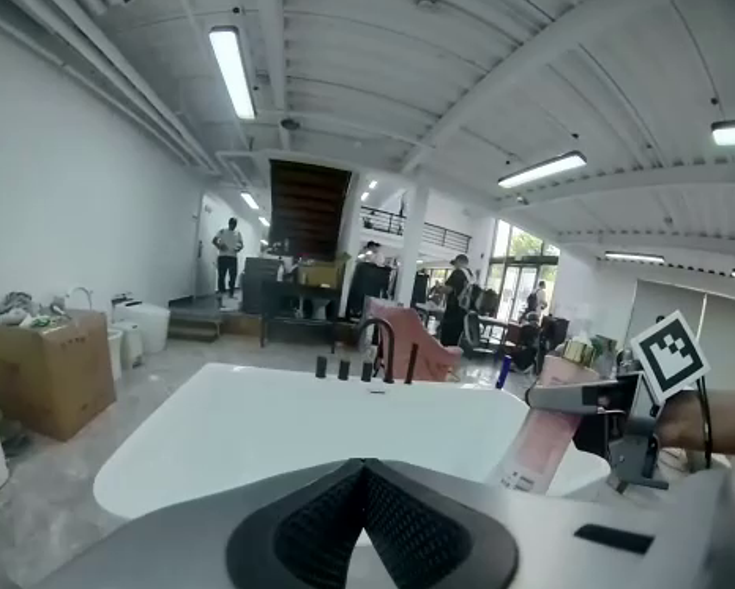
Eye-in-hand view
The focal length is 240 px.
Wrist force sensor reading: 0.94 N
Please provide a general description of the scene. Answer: The photo shows a bright indoor space with white walls, a white ceiling and long ceiling lights. A white bathtub with black fixtures stands in front of the gripper, and a second gripper device bearing a black-and-white square marker holds a pink bottle on the right. Several people, tables and a staircase are visible in the background.
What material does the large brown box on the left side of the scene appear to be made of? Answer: Cardboard
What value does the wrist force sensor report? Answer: 0.94 N
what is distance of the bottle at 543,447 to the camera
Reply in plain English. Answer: 0.20 m.
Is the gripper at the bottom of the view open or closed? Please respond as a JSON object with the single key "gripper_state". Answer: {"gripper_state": "closed"}
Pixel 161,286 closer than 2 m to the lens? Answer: no
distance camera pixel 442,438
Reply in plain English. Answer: Its depth is about 0.96 m.
